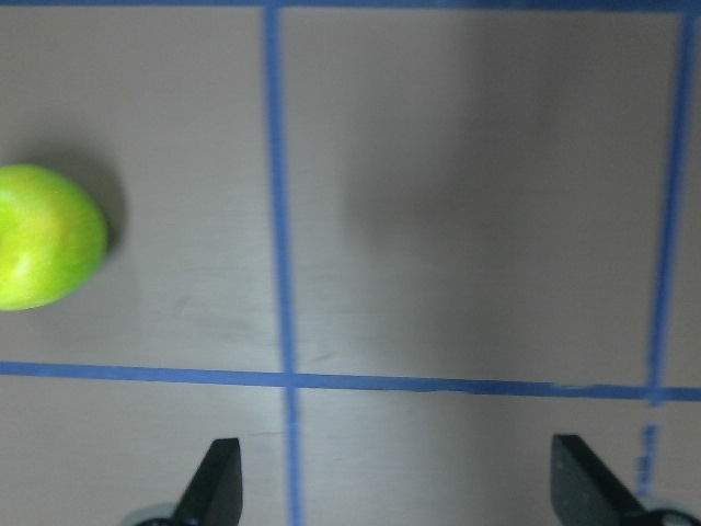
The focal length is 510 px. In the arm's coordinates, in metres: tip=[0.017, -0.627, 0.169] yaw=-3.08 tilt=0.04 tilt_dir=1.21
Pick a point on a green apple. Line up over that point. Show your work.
Green apple: pixel (52, 225)
Spot straight below the gripper: (378, 311)
Error right in the image ≈ -0.184 m
Error up in the image ≈ 0.064 m
Image right, in the arm's axes = (cos(yaw), sin(yaw)) = (cos(-3.08), sin(-3.08)) = (-0.998, -0.062)
Image up, in the arm's axes = (-sin(yaw), cos(yaw)) = (0.062, -0.998)
Move = error right × image right + error up × image up = -0.184 × (-0.998, -0.062) + 0.064 × (0.062, -0.998) = (0.188, -0.052) m
Target = tip + move = (0.017, -0.627) + (0.188, -0.052) = (0.205, -0.679) m
Distance to move = √(0.188² + (-0.052)²) = 0.195 m
Lined up to begin with (within 0.02 m)? 0.195 ≥ 0.02, so no
